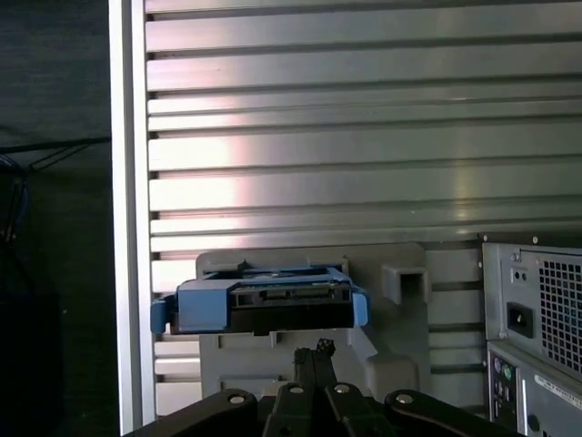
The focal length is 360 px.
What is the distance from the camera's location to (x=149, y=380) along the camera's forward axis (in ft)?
1.142

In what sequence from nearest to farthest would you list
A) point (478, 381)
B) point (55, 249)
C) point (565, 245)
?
point (565, 245)
point (478, 381)
point (55, 249)

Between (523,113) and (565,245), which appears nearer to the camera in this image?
(565,245)

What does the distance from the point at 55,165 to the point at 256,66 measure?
113.2cm

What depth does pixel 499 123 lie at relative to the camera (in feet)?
1.142

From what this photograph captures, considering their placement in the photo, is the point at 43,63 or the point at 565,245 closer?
the point at 565,245

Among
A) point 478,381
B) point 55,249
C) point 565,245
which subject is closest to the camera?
point 565,245

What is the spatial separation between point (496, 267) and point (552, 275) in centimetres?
6.7

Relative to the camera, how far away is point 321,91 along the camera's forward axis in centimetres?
35.1

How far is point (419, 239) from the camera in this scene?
347mm

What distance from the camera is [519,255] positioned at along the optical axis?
302 millimetres

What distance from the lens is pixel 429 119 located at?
1.145ft

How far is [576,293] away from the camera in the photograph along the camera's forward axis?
0.790 feet

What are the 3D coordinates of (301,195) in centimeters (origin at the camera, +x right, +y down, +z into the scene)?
(1.0, -2.6, 35.0)

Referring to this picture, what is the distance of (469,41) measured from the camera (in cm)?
34.9

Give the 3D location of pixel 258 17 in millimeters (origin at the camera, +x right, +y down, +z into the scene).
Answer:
(-32, -202, 352)

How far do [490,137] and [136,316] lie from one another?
1.277 feet

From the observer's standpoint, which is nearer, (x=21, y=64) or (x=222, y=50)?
(x=222, y=50)

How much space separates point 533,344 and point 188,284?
274 millimetres

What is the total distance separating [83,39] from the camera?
3.982 ft

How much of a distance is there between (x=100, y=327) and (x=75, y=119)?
702 mm

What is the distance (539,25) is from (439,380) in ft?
1.176

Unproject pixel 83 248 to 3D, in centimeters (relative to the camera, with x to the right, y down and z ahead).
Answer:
(-69.0, 8.8, 118.4)
